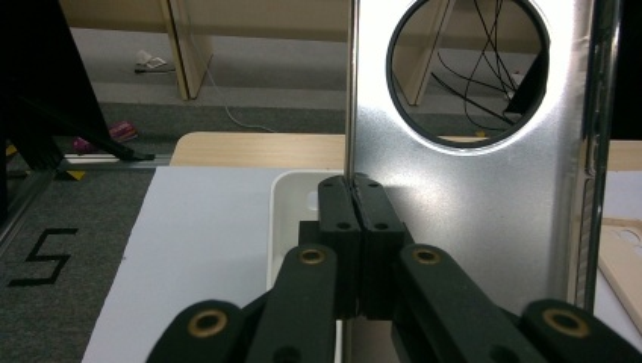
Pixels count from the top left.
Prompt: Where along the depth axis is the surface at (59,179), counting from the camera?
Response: 1.2 m

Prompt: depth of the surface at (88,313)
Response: 0.9 m

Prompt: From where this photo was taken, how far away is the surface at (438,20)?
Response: 1.5 m

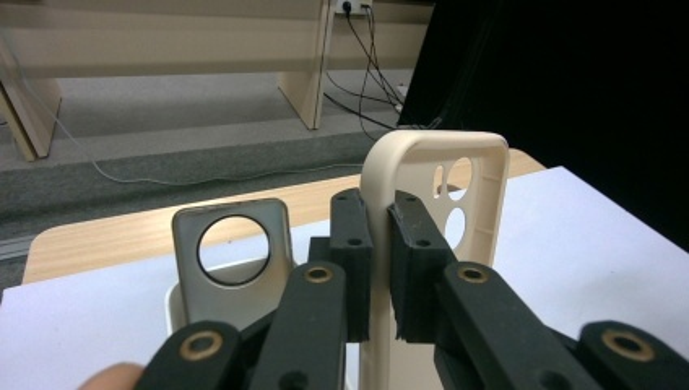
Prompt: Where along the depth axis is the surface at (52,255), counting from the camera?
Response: 0.4 m

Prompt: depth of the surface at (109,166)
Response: 1.5 m

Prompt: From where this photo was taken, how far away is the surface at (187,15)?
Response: 1.4 m

